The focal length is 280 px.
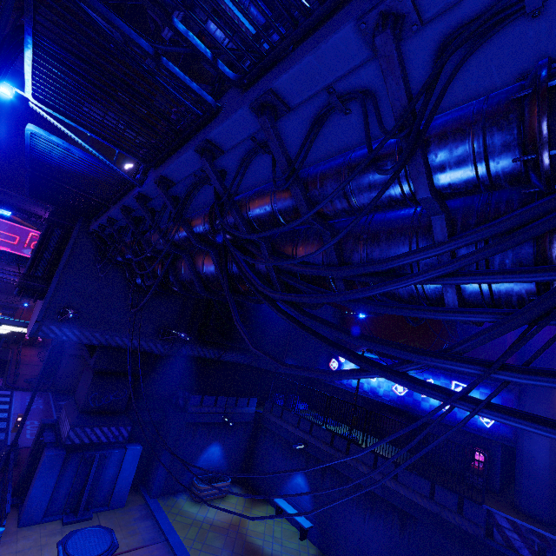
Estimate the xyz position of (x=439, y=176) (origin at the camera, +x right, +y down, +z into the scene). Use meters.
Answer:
(1.57, -0.99, 2.71)

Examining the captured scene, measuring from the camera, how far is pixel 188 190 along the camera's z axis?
587cm

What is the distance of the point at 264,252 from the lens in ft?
17.3

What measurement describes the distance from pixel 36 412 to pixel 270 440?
1884cm

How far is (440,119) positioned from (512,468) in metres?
24.5

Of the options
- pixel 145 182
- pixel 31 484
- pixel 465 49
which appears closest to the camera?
pixel 465 49

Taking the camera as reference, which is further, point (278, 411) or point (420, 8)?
point (278, 411)

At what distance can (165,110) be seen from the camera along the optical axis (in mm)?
78125

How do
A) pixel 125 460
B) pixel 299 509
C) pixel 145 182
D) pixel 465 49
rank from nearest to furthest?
pixel 465 49 < pixel 145 182 < pixel 125 460 < pixel 299 509

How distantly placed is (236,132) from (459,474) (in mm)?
21573

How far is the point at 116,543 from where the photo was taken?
11367 millimetres

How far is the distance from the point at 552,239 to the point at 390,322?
21002 mm

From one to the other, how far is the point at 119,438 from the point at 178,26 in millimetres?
16745

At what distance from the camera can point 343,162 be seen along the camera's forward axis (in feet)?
11.3

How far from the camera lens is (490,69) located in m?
2.53

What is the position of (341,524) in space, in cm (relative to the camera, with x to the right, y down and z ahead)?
(307, 1183, 1335)

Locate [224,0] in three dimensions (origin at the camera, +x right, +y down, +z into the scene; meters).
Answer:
(-0.80, -4.14, 4.14)

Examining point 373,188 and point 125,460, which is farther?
point 125,460

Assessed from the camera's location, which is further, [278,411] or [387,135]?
[278,411]

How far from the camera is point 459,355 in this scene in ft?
8.53

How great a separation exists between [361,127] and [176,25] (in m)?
2.37

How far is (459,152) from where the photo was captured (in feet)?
8.23

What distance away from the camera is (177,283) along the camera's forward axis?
9.17 meters
